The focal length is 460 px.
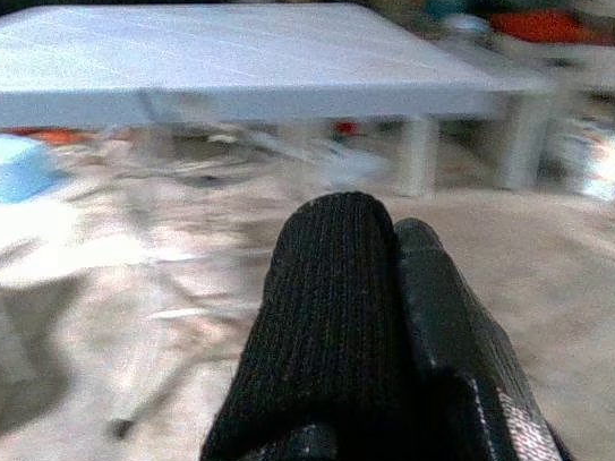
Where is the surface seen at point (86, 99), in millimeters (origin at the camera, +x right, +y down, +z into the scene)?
(-233, -139, 495)

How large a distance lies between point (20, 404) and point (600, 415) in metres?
1.218

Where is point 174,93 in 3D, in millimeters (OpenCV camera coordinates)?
(-143, -149, 503)

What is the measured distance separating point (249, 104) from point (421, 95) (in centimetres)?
20.4

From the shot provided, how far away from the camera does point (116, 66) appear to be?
0.578m

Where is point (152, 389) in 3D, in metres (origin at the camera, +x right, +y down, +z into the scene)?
(-0.340, 0.349, 1.031)

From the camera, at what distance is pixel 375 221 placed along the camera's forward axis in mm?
83

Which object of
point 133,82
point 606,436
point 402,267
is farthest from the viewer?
point 606,436

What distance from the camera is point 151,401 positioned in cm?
100.8

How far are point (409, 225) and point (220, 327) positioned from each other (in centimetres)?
114.8

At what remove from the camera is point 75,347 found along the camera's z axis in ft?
3.733

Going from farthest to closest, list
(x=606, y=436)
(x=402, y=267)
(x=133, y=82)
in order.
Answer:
(x=606, y=436)
(x=133, y=82)
(x=402, y=267)

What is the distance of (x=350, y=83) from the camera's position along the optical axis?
1.739 feet

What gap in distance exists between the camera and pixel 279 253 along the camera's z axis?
81 millimetres

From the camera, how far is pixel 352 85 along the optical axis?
528mm

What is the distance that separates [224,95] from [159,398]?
75.2cm

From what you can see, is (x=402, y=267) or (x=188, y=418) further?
(x=188, y=418)

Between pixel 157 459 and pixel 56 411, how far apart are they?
263mm

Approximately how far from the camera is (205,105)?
513 mm

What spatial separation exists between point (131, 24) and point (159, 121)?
468mm

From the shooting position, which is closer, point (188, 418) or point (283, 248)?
point (283, 248)

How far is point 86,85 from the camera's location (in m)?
0.501
